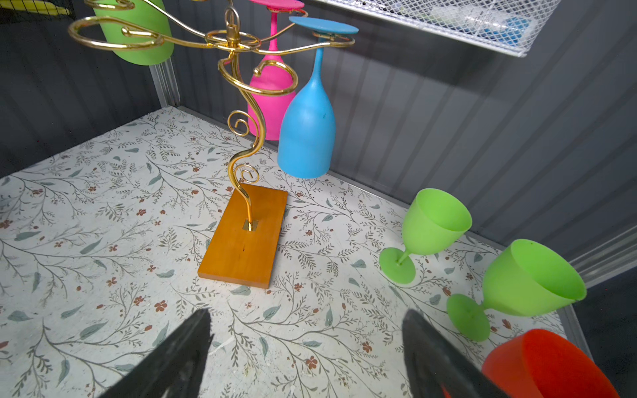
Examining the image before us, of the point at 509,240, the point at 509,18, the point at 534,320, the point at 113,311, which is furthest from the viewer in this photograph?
the point at 509,240

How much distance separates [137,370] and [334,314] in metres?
0.35

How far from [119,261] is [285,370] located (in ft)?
1.05

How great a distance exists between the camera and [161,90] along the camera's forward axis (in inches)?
28.36

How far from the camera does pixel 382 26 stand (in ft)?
1.39

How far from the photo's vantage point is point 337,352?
340 mm

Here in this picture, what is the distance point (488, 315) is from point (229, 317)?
464 mm

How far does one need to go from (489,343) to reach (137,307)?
1.897 ft

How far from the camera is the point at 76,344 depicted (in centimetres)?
30.1

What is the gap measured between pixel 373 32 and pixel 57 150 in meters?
0.79

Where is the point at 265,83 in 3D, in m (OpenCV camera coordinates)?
(-0.062, -0.152, 0.324)

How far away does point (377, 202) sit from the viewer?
0.58 metres

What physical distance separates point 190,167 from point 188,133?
0.14 metres

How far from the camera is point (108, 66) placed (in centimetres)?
58.5

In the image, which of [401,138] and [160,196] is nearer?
[160,196]

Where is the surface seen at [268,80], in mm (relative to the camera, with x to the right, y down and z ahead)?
(-58, -155, 323)

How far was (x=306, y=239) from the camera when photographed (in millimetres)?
468

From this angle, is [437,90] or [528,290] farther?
[437,90]

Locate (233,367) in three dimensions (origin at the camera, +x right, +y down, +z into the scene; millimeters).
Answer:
(-105, 223, 309)

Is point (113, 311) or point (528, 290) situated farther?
point (113, 311)

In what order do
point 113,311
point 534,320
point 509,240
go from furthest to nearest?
point 509,240
point 534,320
point 113,311

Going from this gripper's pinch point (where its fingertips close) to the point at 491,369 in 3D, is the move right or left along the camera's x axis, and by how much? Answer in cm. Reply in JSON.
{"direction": "right", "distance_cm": 20.1}

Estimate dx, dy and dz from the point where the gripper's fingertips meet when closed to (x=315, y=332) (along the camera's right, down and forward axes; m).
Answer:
(0.011, 0.153, 0.259)

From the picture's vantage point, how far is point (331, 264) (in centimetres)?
43.8

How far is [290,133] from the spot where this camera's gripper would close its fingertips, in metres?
0.23

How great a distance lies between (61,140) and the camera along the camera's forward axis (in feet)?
1.81

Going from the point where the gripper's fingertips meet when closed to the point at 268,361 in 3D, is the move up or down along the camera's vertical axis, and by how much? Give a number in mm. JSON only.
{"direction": "down", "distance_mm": 172}
